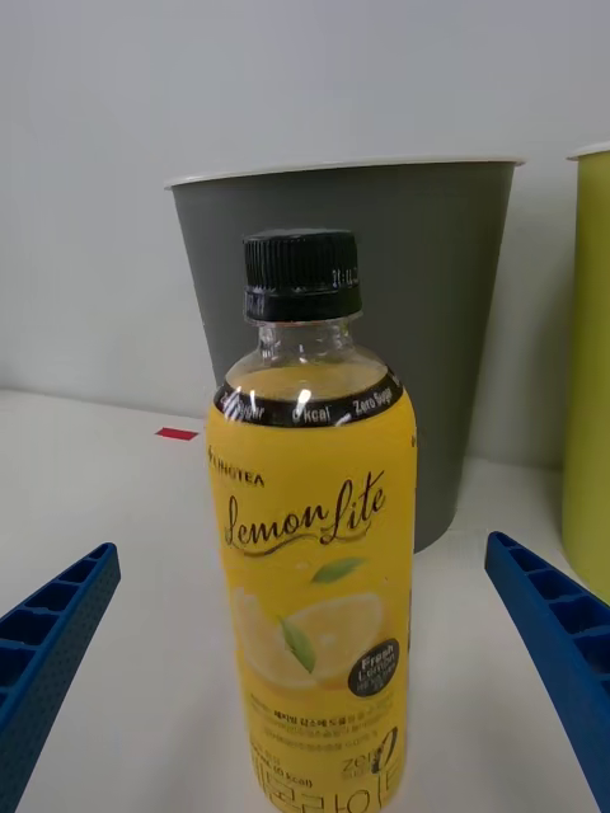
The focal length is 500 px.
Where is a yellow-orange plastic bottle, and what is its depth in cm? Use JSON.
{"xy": [319, 559], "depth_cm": 13.1}
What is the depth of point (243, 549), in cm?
13.6
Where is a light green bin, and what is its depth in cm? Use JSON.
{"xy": [589, 370], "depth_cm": 25.1}
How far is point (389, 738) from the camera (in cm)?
17.0
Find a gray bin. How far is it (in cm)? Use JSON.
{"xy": [383, 332], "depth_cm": 25.0}
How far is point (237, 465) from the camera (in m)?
0.13
